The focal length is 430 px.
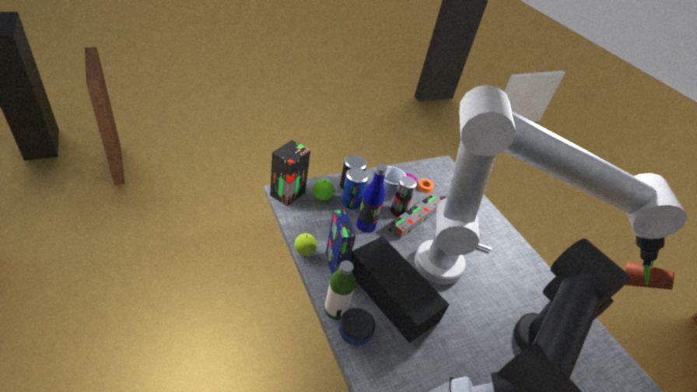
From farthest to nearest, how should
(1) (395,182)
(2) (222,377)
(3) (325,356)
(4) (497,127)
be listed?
(3) (325,356)
(2) (222,377)
(1) (395,182)
(4) (497,127)

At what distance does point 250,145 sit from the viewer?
2.677m

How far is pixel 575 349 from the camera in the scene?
2.458 ft

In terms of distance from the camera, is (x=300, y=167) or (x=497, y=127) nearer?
(x=497, y=127)

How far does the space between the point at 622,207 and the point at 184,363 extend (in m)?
1.535

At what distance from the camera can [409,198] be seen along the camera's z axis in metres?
1.312

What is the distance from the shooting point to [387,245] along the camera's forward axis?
1.162 m

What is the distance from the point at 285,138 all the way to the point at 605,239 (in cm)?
204.1

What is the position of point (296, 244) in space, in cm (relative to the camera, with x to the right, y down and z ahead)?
(-14.0, 13.1, 116.7)

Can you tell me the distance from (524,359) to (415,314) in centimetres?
32.0

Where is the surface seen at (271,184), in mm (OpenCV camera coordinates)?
(-233, -34, 1311)

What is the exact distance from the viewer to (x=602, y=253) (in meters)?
0.851

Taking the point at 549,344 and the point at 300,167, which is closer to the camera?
the point at 549,344

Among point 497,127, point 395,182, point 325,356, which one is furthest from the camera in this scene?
point 325,356

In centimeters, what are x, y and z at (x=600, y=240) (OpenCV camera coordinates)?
(147.9, 26.3, 253.7)

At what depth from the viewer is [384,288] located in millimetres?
1056

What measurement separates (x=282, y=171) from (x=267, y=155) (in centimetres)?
142.6

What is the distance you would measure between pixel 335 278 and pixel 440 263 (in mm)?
343

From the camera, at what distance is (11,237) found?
1.920 meters

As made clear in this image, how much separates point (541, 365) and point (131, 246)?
72.06 inches

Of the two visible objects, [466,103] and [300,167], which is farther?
[300,167]

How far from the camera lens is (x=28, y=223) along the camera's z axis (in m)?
1.989

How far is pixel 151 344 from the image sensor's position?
5.477ft
